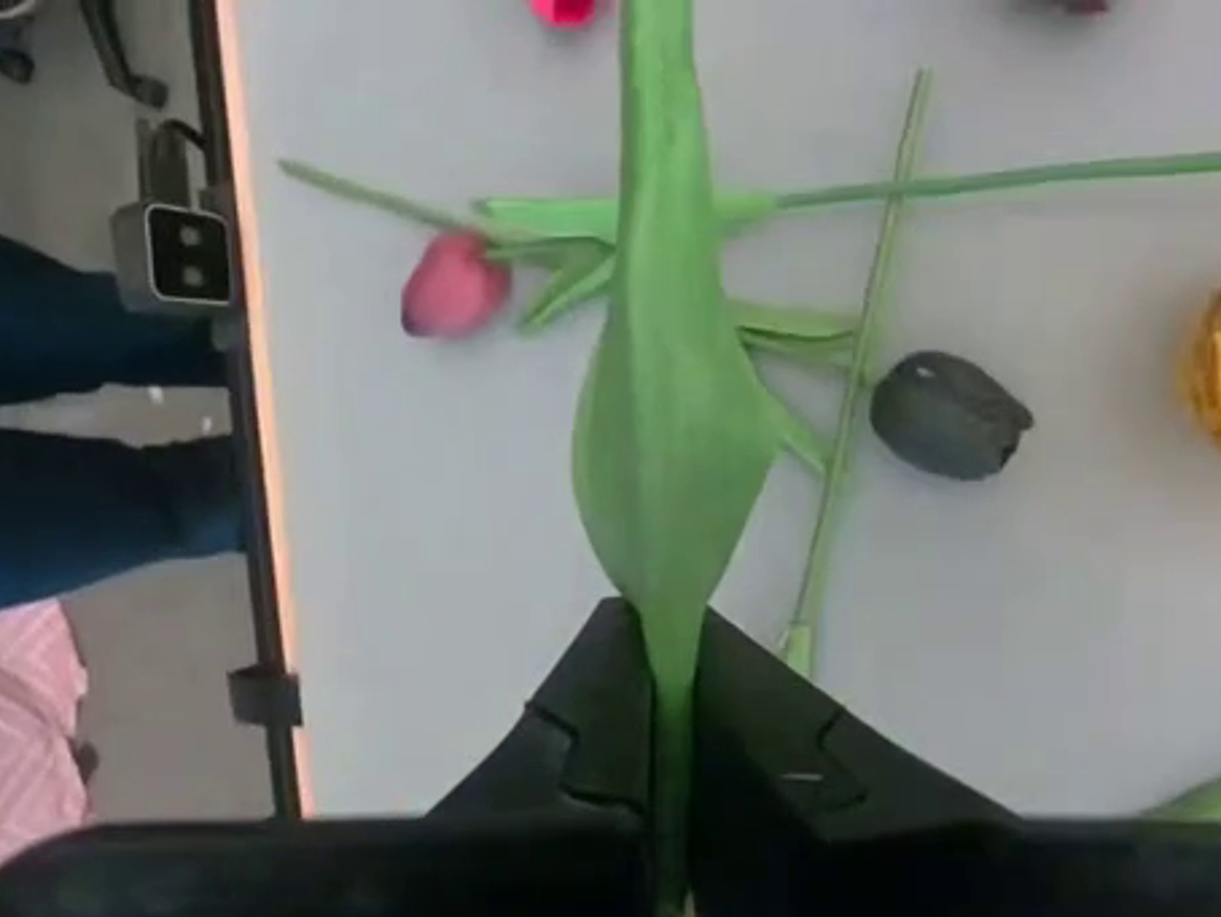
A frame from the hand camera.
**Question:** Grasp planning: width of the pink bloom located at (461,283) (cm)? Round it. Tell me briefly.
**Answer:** Looks like 4cm.

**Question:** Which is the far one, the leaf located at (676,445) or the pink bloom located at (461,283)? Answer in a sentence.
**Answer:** That would be the pink bloom.

